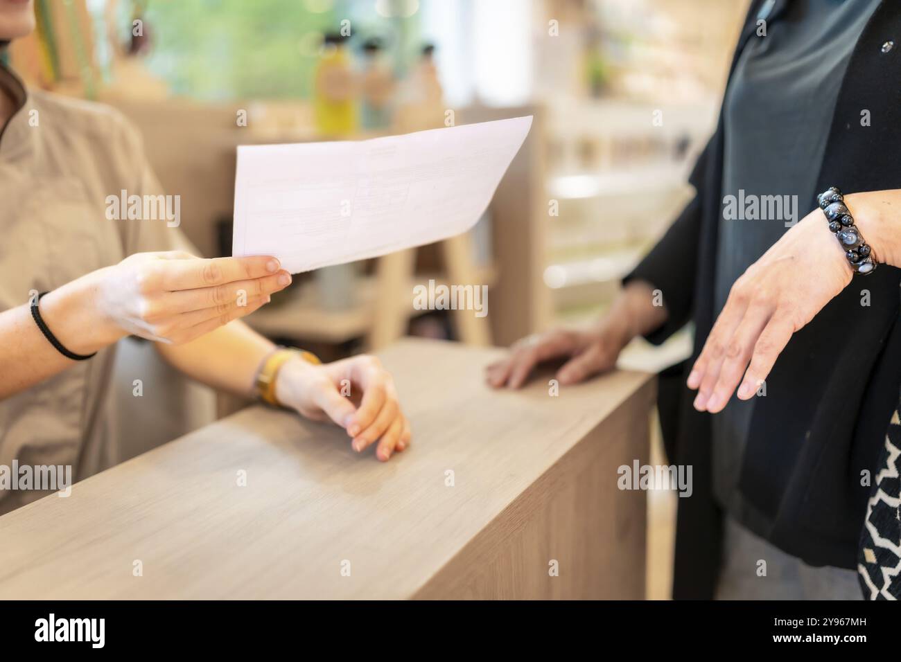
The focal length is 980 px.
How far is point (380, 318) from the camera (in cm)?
173.9
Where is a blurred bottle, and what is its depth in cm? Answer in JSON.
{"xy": [334, 89], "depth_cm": 175.8}
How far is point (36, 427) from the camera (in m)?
0.979
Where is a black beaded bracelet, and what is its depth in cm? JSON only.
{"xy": [846, 230], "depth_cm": 79.4}
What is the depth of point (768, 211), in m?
0.954
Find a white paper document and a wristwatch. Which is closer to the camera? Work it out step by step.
White paper document: pixel (368, 192), depth ~ 78.6 cm
Wristwatch: pixel (274, 368), depth ~ 100.8 cm
Compare the depths: 78.6 < 100.8
Answer: white paper document
